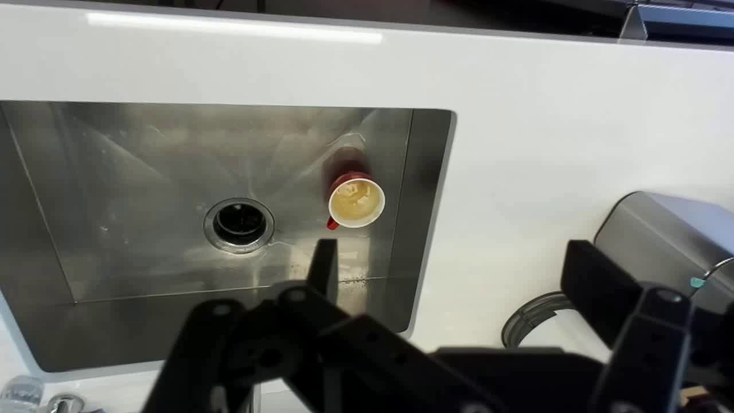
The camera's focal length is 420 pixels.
Looking through the camera, pixel [514, 173] is about 22.8 inches away.
Of the drain near [238, 225] and pixel [190, 26], the camera is closer to pixel [190, 26].
The scene depth at pixel [115, 328] is 27.4 inches.
Along the camera's viewing axis, the red cup near [357, 202] is 28.2 inches out.
Pixel [278, 207] has a depth from the camera of 28.5 inches.
The vector from pixel [278, 207] to the drain near [238, 225] has a length of 3.0 inches.
As the crow flies, pixel [174, 176] to the red cup near [357, 202] is 11.5 inches.
